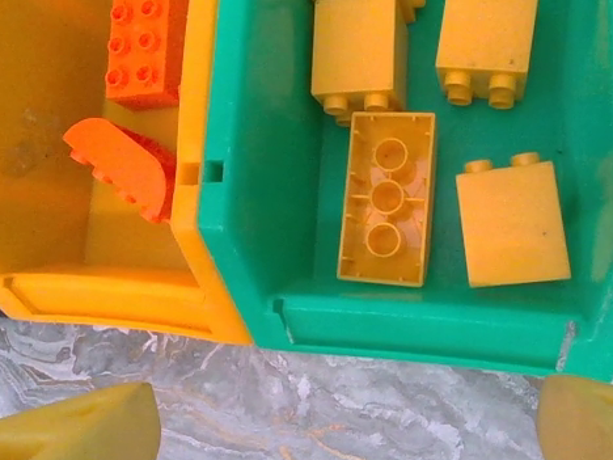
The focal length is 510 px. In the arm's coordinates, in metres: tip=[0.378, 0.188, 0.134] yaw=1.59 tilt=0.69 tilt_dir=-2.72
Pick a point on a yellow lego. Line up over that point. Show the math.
Yellow lego: pixel (385, 232)
Where the gripper would land: (422, 359)
Error right in the image ≈ -0.013 m
Error up in the image ≈ 0.044 m
Image right, in the arm's axes = (cos(yaw), sin(yaw)) = (cos(1.59), sin(1.59)) = (-0.019, 1.000)
Image up, in the arm's axes = (-sin(yaw), cos(yaw)) = (-1.000, -0.019)
Move = error right × image right + error up × image up = -0.013 × (-0.019, 1.000) + 0.044 × (-1.000, -0.019) = (-0.044, -0.014) m
Target = tip + move = (0.378, 0.188) + (-0.044, -0.014) = (0.334, 0.174) m
Length of the move = √((-0.044)² + (-0.014)²) = 0.046 m
Lined up already (within 0.02 m)? 0.046 ≥ 0.02, so no
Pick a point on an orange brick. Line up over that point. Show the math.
Orange brick: pixel (149, 7)
Where the gripper would land: (422, 359)
Error right in the image ≈ -0.121 m
Error up in the image ≈ 0.156 m
Image right, in the arm's axes = (cos(yaw), sin(yaw)) = (cos(1.59), sin(1.59)) = (-0.019, 1.000)
Image up, in the arm's axes = (-sin(yaw), cos(yaw)) = (-1.000, -0.019)
Move = error right × image right + error up × image up = -0.121 × (-0.019, 1.000) + 0.156 × (-1.000, -0.019) = (-0.154, -0.124) m
Target = tip + move = (0.378, 0.188) + (-0.154, -0.124) = (0.224, 0.064) m
Length of the move = √((-0.154)² + (-0.124)²) = 0.198 m
Lined up already (within 0.02 m)? 0.198 ≥ 0.02, so no
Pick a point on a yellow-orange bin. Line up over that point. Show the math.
Yellow-orange bin: pixel (45, 239)
Where the gripper would land: (422, 359)
Error right in the image ≈ -0.168 m
Error up in the image ≈ 0.049 m
Image right, in the arm's axes = (cos(yaw), sin(yaw)) = (cos(1.59), sin(1.59)) = (-0.019, 1.000)
Image up, in the arm's axes = (-sin(yaw), cos(yaw)) = (-1.000, -0.019)
Move = error right × image right + error up × image up = -0.168 × (-0.019, 1.000) + 0.049 × (-1.000, -0.019) = (-0.046, -0.169) m
Target = tip + move = (0.378, 0.188) + (-0.046, -0.169) = (0.332, 0.019) m
Length of the move = √((-0.046)² + (-0.169)²) = 0.175 m
Lined up already (within 0.02 m)? 0.175 ≥ 0.02, so no
